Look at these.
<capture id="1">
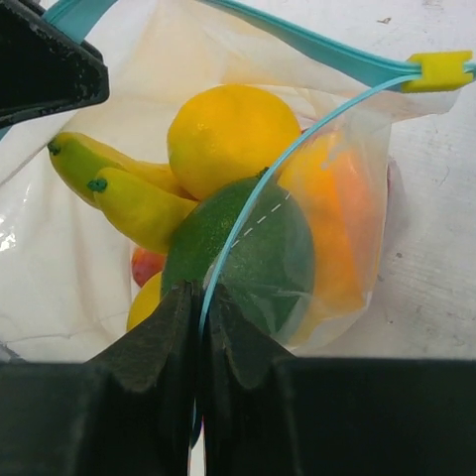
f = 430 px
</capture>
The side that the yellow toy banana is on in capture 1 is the left.
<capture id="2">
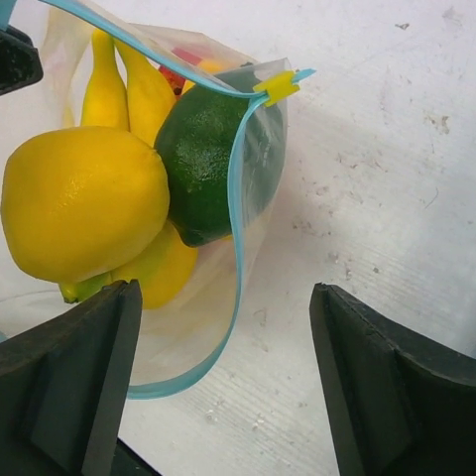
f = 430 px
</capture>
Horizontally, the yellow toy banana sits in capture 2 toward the left.
